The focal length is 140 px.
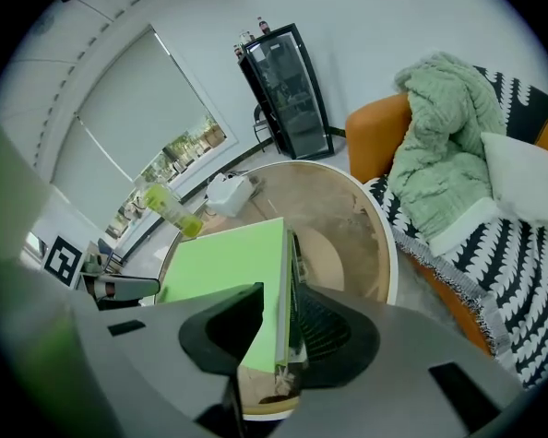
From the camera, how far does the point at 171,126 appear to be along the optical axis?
155.8 cm

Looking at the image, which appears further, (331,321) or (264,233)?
(264,233)

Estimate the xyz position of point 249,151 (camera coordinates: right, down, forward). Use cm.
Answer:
(-38.3, -103.2, 200.1)

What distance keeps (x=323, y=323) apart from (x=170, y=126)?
8.411 feet

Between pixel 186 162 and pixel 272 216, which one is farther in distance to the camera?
pixel 186 162

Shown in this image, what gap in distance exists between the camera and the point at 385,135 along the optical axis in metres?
0.241

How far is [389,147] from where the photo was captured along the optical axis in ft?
0.863

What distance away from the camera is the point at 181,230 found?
35.4 centimetres

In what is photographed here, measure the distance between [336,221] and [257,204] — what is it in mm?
199

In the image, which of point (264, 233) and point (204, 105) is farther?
point (204, 105)

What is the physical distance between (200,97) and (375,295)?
7.794 feet

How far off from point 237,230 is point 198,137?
229.2 cm

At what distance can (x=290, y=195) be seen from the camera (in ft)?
1.074

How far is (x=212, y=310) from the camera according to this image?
0.215 ft

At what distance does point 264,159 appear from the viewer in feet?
5.588

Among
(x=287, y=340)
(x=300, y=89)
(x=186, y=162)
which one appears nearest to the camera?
(x=287, y=340)

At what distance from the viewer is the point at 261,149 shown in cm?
198.5

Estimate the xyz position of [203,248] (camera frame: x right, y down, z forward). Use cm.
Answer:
(-11.9, 5.0, 22.0)

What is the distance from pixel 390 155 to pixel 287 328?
1.418 ft

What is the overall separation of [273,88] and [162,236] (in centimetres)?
231.9

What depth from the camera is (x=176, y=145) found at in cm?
175.1

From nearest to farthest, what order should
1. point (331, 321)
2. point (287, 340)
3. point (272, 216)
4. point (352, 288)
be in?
1. point (331, 321)
2. point (287, 340)
3. point (352, 288)
4. point (272, 216)

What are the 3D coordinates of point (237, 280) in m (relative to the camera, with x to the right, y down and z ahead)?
(-0.043, 0.072, 0.154)
